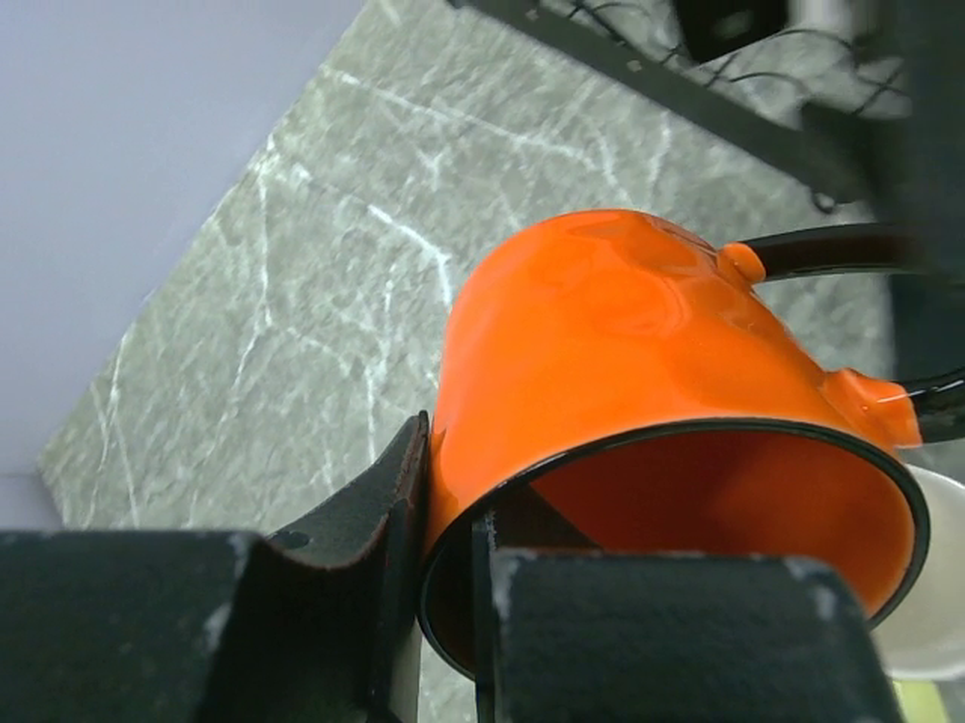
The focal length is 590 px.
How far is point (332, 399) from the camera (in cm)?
49.7
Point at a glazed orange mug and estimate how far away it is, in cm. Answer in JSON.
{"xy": [621, 377], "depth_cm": 8.9}
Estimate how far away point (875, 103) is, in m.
0.365
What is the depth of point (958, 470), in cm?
31.4
